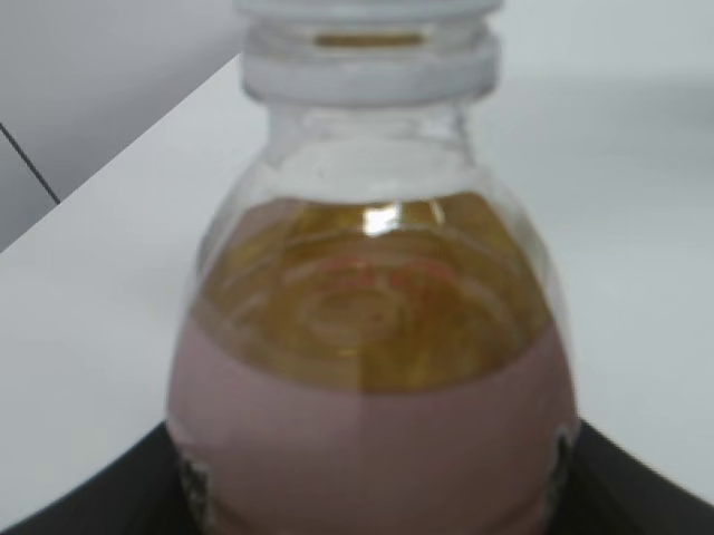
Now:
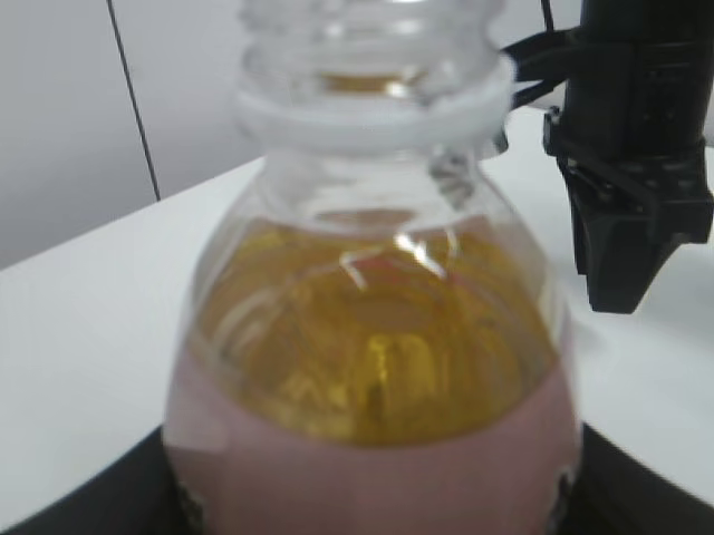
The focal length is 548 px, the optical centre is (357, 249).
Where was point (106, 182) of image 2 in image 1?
out of view
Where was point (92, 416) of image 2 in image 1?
[39, 430]
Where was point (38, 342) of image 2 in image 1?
out of view
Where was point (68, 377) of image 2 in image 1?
[7, 402]
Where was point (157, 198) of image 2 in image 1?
[59, 202]
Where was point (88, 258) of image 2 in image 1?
out of view
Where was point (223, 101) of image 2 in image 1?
[89, 81]
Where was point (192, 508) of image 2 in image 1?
on the gripper
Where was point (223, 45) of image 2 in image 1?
[65, 21]
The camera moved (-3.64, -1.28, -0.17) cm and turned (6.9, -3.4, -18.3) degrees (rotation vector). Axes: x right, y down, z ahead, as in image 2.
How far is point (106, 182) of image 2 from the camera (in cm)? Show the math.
Match in image 1: out of view, so can't triangulate
Depth by eye ≈ 52.7 cm
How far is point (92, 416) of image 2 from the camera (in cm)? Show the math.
Match in image 1: (39, 430)
Lens distortion: small
Corrected for the turn = (39, 430) rotated by (-6.9, 3.4, 18.3) degrees = (20, 391)
Parallax in x = 20 - 92 = -72 px
Pixels from centre = 20 - 357 = -337 px
Depth = (focal length · move right - pixels from centre · move ahead) / parallax = (548 · (-3.64) - (-337) · (-0.17)) / (-72) = (-1994.72 - 57.29) / (-72) = -2052.01 / (-72) = 28.5 cm
